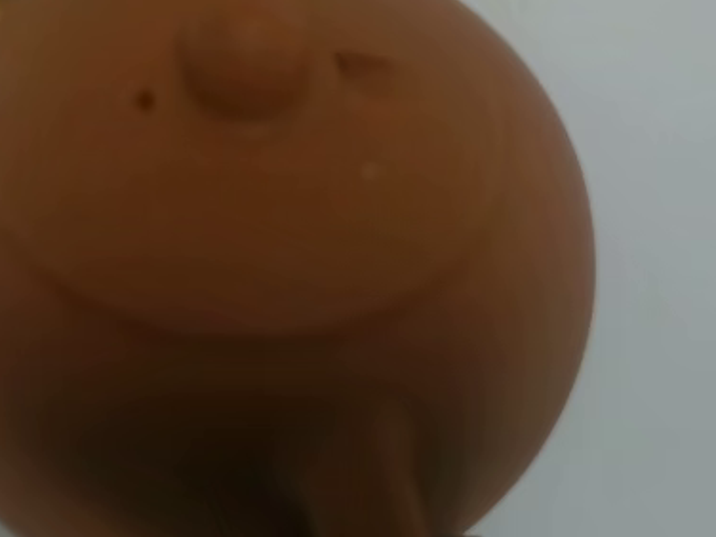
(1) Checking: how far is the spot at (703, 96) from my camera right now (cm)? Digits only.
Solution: 35.6
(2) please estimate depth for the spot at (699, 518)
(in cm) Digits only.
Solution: 36.5
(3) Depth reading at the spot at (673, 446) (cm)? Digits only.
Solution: 35.3
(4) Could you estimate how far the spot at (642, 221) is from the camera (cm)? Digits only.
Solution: 33.8
